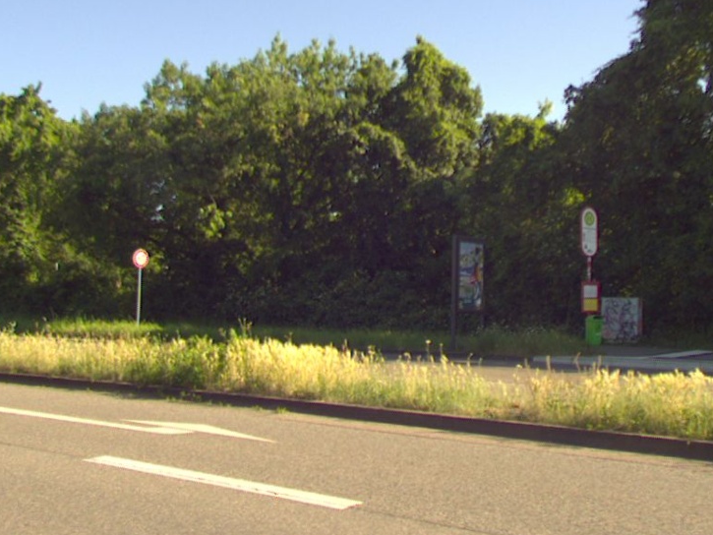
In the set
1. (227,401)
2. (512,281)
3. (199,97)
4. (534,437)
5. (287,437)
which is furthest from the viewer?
(199,97)

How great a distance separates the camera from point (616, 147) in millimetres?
30219

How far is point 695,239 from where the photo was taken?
28.9 meters

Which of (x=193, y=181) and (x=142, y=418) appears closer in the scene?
(x=142, y=418)

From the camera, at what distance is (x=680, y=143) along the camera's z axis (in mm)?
28855

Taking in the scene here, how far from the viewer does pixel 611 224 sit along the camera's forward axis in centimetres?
3046

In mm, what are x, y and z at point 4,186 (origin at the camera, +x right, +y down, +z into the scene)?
(-17280, -3859, 47946)

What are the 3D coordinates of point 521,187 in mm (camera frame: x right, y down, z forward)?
(5767, -2707, 34282)

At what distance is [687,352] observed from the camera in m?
28.6

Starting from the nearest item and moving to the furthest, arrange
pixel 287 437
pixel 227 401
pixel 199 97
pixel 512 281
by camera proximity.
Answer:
pixel 287 437 → pixel 227 401 → pixel 512 281 → pixel 199 97

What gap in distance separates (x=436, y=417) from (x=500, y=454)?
53.0 inches

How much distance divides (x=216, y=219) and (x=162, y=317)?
4.77 m

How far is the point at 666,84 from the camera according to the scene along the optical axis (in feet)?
94.4

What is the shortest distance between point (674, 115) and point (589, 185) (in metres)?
4.66

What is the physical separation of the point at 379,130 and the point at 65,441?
97.8 feet

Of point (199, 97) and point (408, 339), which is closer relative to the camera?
point (408, 339)

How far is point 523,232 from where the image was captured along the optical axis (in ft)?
101

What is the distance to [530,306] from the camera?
31.1 metres

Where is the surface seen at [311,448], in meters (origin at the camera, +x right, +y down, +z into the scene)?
(-0.50, 1.91, 10.63)

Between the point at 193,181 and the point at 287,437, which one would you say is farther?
the point at 193,181

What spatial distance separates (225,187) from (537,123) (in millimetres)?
12072

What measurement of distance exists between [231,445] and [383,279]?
88.8ft

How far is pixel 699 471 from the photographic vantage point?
8.42 meters
